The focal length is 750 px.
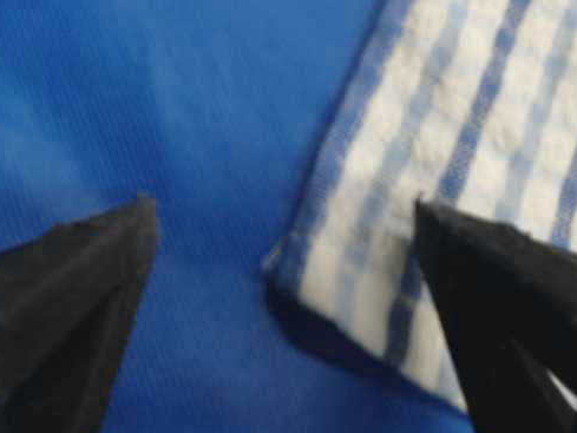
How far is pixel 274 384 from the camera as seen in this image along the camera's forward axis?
0.510 feet

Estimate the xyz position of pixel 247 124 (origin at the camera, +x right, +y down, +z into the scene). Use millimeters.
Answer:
(-9, -20, 163)

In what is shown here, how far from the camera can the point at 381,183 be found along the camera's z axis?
0.166 meters

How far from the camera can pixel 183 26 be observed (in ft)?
0.542

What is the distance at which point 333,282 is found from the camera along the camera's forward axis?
0.157m

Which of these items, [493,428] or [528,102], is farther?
[528,102]

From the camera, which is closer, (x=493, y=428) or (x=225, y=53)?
(x=493, y=428)

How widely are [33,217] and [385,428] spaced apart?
8.5 centimetres

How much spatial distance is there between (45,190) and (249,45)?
0.180ft

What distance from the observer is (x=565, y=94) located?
0.181m

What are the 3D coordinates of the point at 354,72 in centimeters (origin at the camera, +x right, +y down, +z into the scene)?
(1.5, -3.3, 17.0)

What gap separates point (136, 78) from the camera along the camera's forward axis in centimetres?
16.1

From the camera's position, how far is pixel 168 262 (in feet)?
0.507

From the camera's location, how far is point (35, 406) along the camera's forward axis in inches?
4.71

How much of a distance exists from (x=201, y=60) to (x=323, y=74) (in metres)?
0.028

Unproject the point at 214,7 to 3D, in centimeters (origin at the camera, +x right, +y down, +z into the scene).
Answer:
(-1.7, -4.7, 16.7)

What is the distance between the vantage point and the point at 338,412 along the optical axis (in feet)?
0.515
